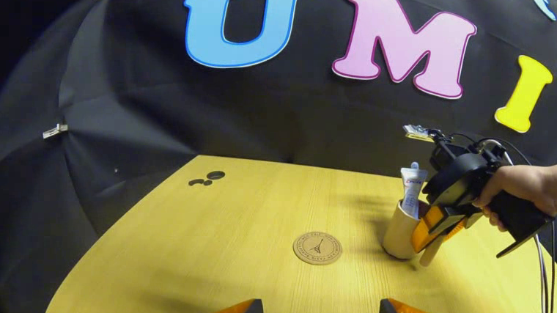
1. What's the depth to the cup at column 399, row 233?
33.0 centimetres
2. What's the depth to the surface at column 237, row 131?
69.2 centimetres
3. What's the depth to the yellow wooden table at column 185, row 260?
34.4 centimetres
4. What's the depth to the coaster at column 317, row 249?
37.9 centimetres
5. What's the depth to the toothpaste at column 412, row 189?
33.5 centimetres
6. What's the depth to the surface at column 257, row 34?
51.7 centimetres
